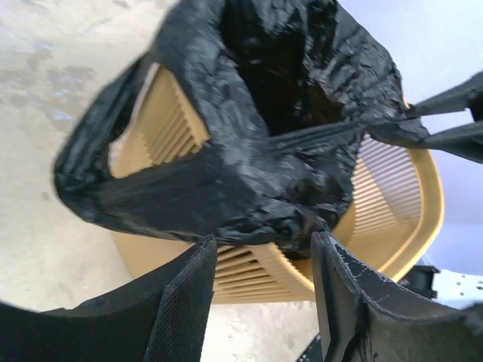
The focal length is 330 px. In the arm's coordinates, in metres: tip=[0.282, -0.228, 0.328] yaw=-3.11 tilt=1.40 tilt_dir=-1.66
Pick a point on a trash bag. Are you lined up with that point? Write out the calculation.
Trash bag: at (284, 72)
Going straight down, the gripper lands at: (111, 313)
Offset right in the image: about 0.051 m
Offset up in the image: about 0.194 m
Image right, in the arm's axes = (cos(yaw), sin(yaw)) = (cos(-3.11), sin(-3.11)) = (-1.000, -0.032)
Image up, in the arm's axes = (-sin(yaw), cos(yaw)) = (0.032, -1.000)
Move = offset right * image right + offset up * image up = 0.051 * (-1.000, -0.032) + 0.194 * (0.032, -1.000) = (-0.045, -0.196) m
Target = tip + move = (0.282, -0.228) + (-0.045, -0.196) = (0.237, -0.424) m
Length of the move = sqrt((-0.045)^2 + (-0.196)^2) = 0.201 m
Lined up (within 0.02 m)? 0.201 >= 0.02, so no
